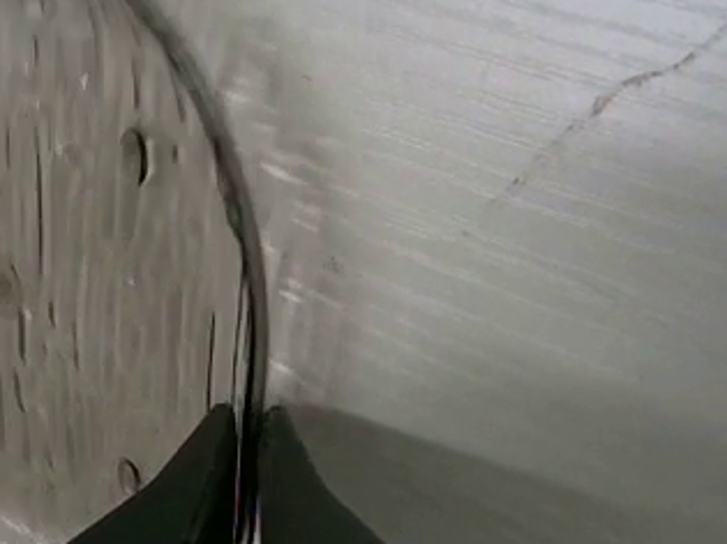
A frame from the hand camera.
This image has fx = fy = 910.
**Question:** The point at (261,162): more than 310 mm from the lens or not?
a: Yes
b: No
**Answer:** b: No

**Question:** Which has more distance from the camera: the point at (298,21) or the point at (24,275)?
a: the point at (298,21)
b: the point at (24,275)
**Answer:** b: the point at (24,275)

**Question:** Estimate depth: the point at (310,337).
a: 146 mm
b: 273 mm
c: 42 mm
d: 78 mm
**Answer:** a: 146 mm

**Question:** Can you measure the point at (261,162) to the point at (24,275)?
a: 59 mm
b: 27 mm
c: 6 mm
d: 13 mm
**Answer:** a: 59 mm

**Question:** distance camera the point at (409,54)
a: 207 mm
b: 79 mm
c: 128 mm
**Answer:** c: 128 mm

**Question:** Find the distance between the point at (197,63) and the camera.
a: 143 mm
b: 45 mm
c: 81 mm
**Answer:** a: 143 mm

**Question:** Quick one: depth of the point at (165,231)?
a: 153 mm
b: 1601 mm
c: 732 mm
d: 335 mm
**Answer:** a: 153 mm

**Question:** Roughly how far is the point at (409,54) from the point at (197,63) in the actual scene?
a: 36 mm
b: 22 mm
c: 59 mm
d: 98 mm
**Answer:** a: 36 mm

